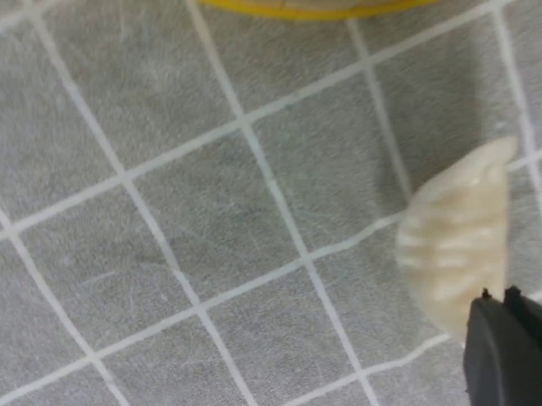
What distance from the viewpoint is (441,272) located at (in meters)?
0.16

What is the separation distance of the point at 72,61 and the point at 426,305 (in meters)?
0.13

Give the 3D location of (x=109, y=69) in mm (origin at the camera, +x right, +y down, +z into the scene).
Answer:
(-45, -38, 148)

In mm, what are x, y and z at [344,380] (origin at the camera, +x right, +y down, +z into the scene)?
(26, 64, 181)

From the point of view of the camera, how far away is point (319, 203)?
0.530 feet

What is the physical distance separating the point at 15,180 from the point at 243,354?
91 millimetres

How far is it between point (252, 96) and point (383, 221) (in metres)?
0.06

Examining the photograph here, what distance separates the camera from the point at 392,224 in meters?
0.17

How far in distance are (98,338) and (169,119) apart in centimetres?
7.7

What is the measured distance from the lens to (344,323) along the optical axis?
0.17 meters

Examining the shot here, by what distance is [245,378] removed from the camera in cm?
17.9

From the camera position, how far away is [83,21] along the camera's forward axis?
14.4 cm

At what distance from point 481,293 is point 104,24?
14.1 centimetres

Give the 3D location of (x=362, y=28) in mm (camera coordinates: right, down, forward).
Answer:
(26, -50, 146)

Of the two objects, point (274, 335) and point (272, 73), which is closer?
point (272, 73)

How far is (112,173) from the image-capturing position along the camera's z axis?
6.17 inches

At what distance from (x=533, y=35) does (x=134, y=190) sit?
0.13 meters

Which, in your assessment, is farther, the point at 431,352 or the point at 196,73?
the point at 431,352

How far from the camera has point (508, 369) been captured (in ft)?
0.27

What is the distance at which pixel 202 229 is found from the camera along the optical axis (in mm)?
163
